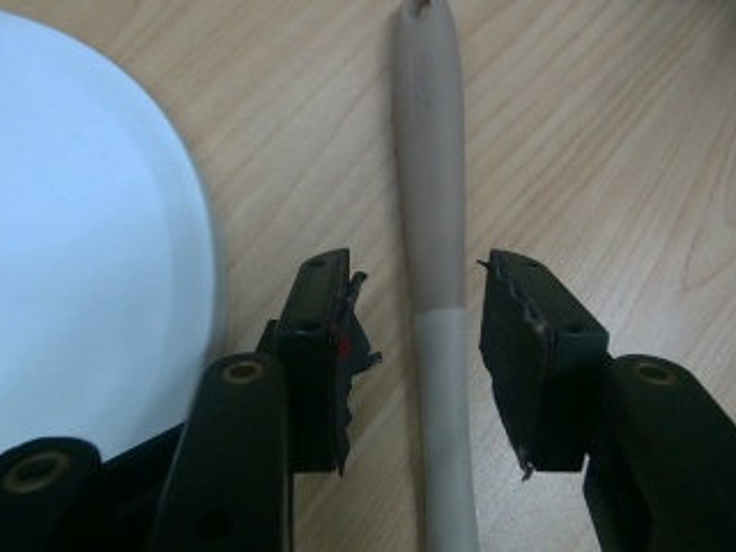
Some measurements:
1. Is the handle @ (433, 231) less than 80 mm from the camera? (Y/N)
N
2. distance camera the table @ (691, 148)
176 mm
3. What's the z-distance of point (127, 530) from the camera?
62 mm
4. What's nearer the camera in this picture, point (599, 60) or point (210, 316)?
point (210, 316)
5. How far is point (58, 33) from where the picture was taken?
168 mm
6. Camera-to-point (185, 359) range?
140 mm
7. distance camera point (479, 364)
152 mm
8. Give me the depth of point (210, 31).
184 mm
